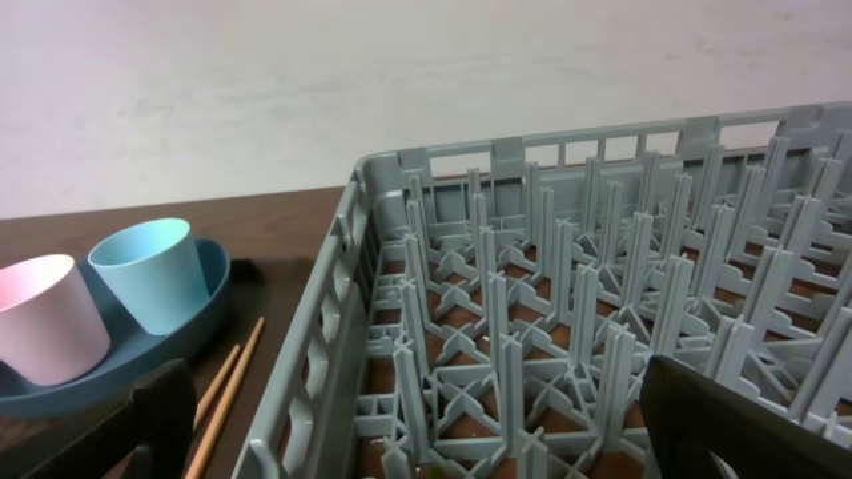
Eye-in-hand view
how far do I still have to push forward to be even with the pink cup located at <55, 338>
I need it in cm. About 17.7 cm
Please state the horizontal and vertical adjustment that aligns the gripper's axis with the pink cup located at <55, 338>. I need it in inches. Left 10.5 in / down 4.9 in
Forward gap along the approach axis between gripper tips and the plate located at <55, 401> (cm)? About 14.4 cm
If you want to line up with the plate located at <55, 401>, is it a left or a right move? Left
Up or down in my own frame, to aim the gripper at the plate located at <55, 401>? Down
